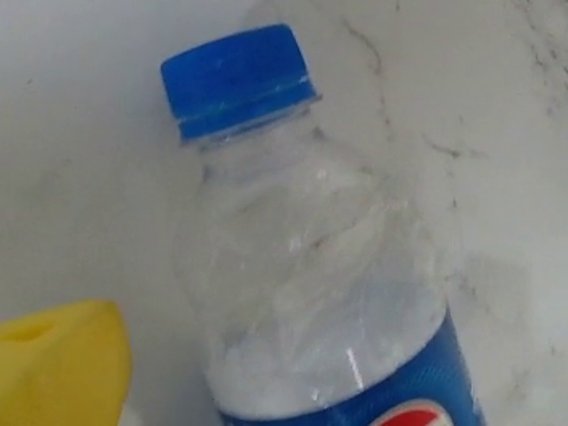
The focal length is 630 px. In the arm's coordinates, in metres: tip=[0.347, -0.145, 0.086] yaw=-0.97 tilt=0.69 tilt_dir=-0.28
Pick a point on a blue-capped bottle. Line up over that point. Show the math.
Blue-capped bottle: at (337, 375)
Where the gripper would land: (275, 268)
Error right in the picture ≈ 0.005 m
Error up in the picture ≈ -0.017 m
Picture right, in the arm's axes = (cos(yaw), sin(yaw)) = (cos(-0.97), sin(-0.97)) = (0.565, -0.825)
Picture up, in the arm's axes = (-sin(yaw), cos(yaw)) = (0.825, 0.565)
Move = error right × picture right + error up × picture up = 0.005 × (0.565, -0.825) + (-0.017) × (0.825, 0.565) = (-0.011, -0.014) m
Target = tip + move = (0.347, -0.145) + (-0.011, -0.014) = (0.336, -0.159) m
Length of the move = √((-0.011)² + (-0.014)²) = 0.018 m
Lined up before moving (within 0.02 m)? 0.018 < 0.02, so yes
